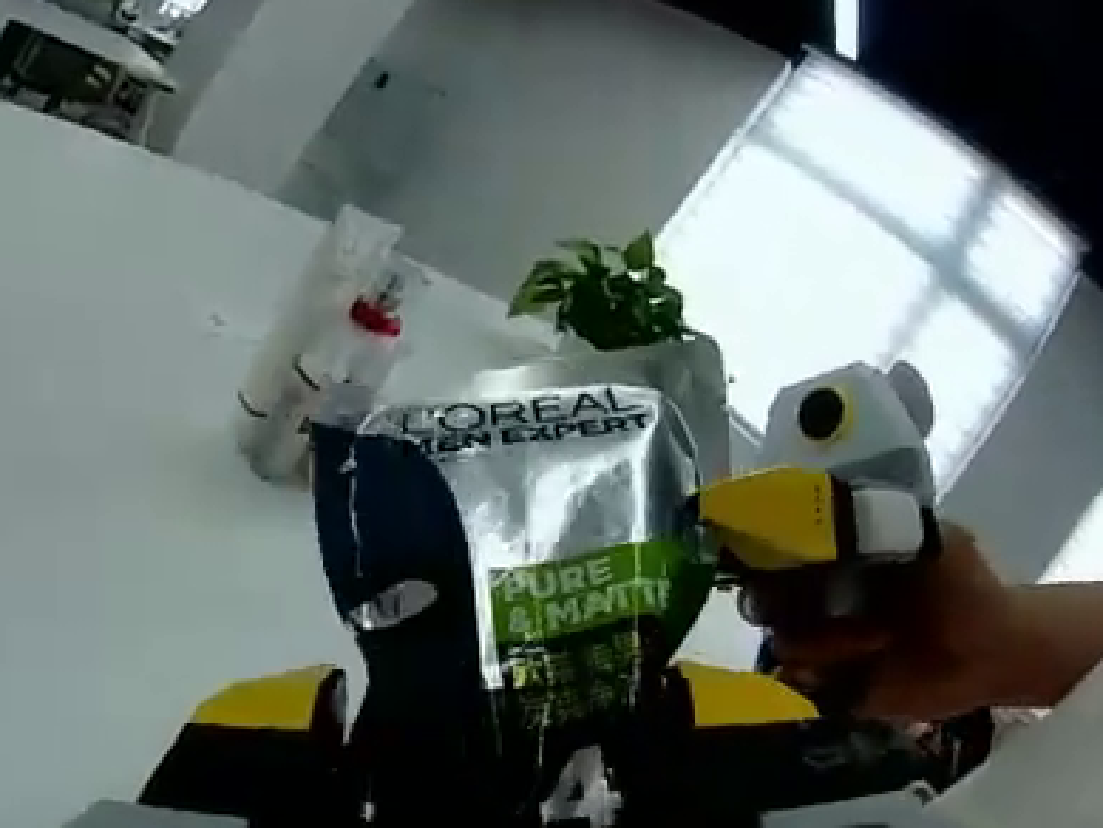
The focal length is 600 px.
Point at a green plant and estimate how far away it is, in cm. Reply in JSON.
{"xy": [611, 296], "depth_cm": 113.3}
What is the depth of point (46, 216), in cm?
44.7
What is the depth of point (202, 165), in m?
2.38
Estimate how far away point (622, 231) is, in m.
2.65
